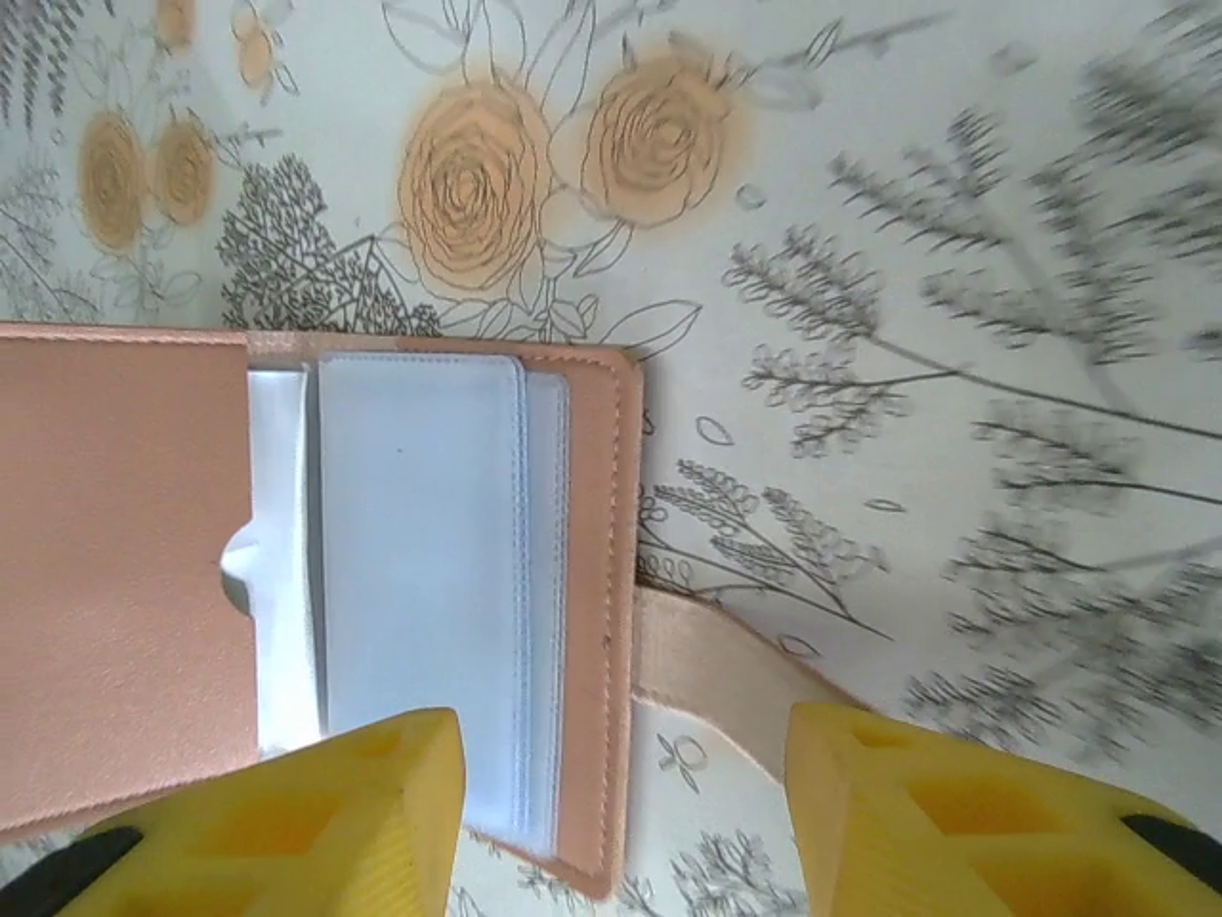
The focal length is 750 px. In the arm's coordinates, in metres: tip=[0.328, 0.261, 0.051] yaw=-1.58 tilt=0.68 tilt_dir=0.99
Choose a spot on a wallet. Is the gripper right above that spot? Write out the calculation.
Wallet: pixel (422, 539)
Spot straight below the gripper: (748, 654)
Gap right in the image ≈ -0.061 m
Gap up in the image ≈ 0.016 m
Image right, in the arm's axes = (cos(yaw), sin(yaw)) = (cos(-1.58), sin(-1.58)) = (-0.009, -1.000)
Image up, in the arm's axes = (-sin(yaw), cos(yaw)) = (1.000, -0.009)
Move = gap right × image right + gap up × image up = -0.061 × (-0.009, -1.000) + 0.016 × (1.000, -0.009) = (0.017, 0.061) m
Target = tip + move = (0.328, 0.261) + (0.017, 0.061) = (0.345, 0.322) m
Length of the move = √(0.017² + 0.061²) = 0.063 m
Lined up (within 0.02 m)? 0.063 ≥ 0.02, so no
